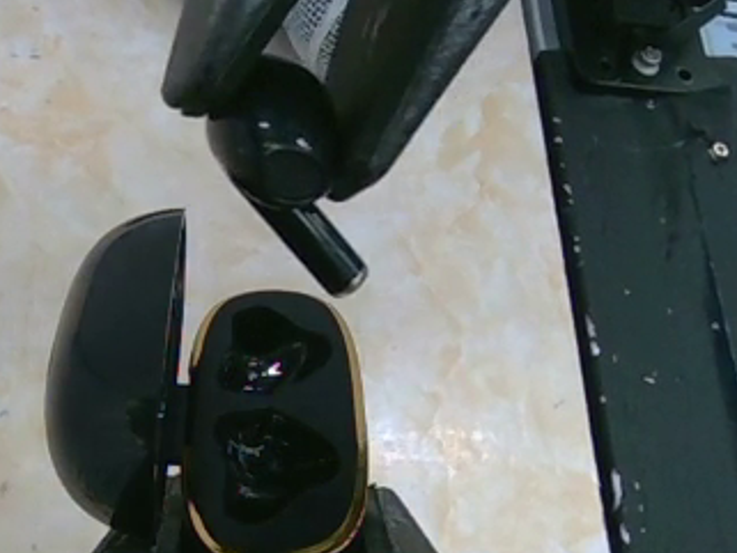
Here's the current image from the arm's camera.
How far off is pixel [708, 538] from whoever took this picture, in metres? 0.387 metres
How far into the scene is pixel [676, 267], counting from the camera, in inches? 17.5 inches
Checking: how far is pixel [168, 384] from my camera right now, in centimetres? 11.8 centimetres
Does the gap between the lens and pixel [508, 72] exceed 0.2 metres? yes
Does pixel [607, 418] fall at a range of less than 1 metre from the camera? yes
